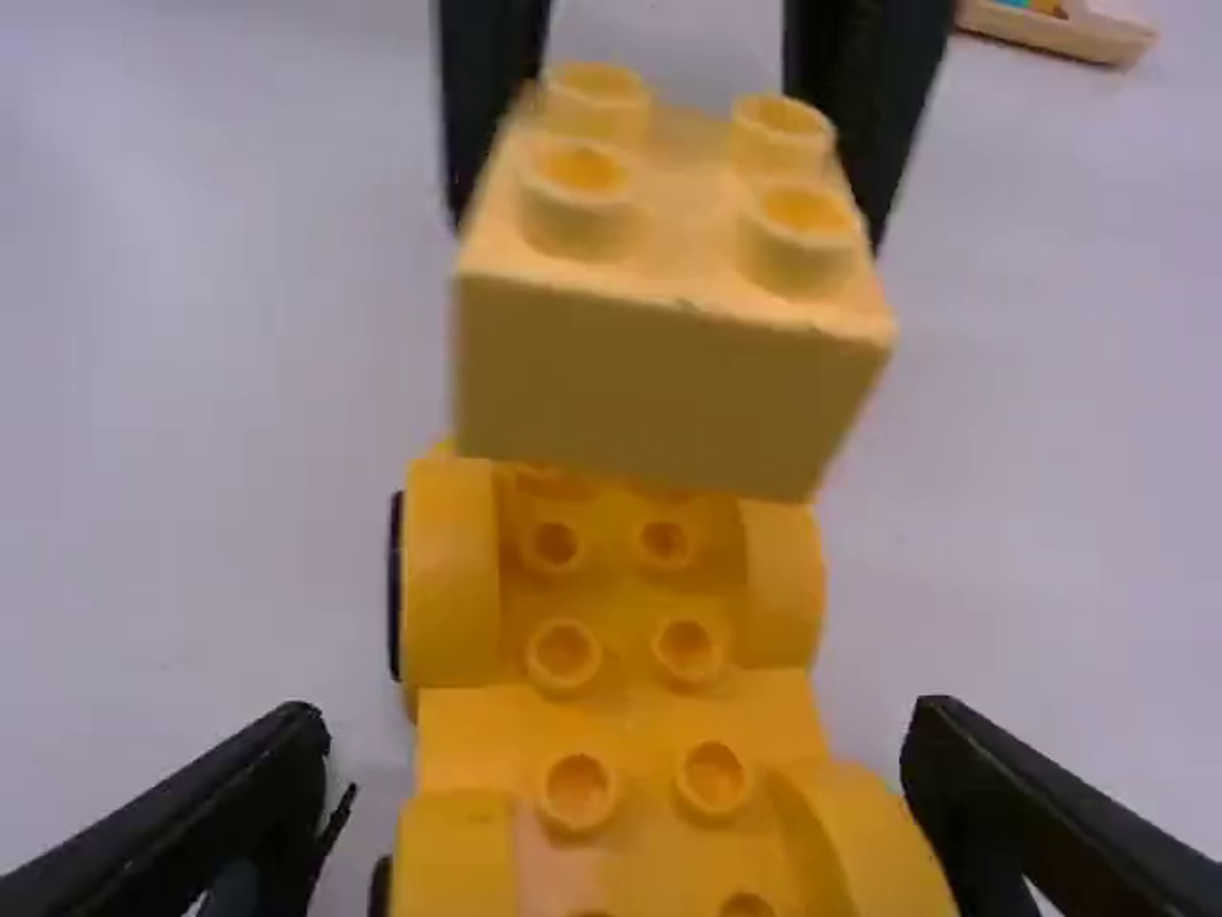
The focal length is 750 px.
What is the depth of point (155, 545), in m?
0.119
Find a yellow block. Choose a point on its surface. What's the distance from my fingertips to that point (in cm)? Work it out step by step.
Where the fingertips would meet: pixel (618, 742), depth ~ 9.5 cm
Yellow block: pixel (673, 316), depth ~ 5.3 cm
Forward = object depth - fingertip depth = 5.3 - 9.5 = -4.2 cm
Right of the fingertips ~ 0.4 cm
Down from the fingertips ~ -4.6 cm
Total distance = sqrt(forward**2 + right**2 + down**2) = sqrt((-4.2)**2 + 0.4**2 + (-4.6)**2) = 6.2 cm
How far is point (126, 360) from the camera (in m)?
0.142
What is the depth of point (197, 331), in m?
0.149
